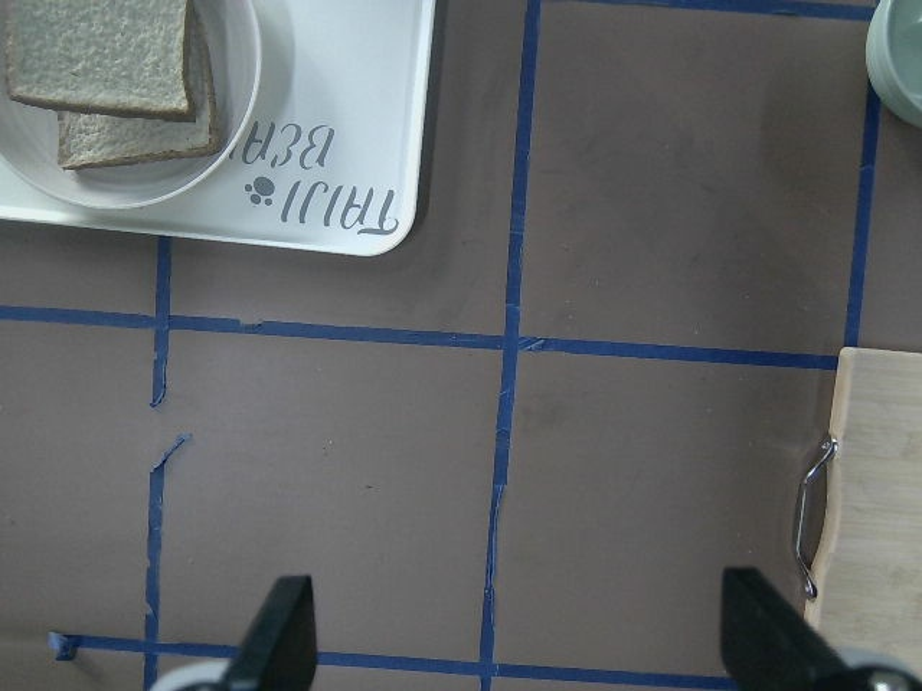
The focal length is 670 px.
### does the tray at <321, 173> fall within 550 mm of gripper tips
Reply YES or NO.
YES.

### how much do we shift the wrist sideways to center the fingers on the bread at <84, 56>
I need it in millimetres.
246 mm left.

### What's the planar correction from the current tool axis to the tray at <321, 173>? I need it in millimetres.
110 mm left / 141 mm up.

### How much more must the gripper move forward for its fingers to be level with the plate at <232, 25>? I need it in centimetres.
32.0 cm.

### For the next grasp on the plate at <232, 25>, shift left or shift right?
Left.

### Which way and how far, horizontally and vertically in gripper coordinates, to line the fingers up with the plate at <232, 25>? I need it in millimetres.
169 mm left / 241 mm up.

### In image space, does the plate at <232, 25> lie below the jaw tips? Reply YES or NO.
NO.

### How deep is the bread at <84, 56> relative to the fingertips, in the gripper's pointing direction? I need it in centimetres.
27.3 cm.

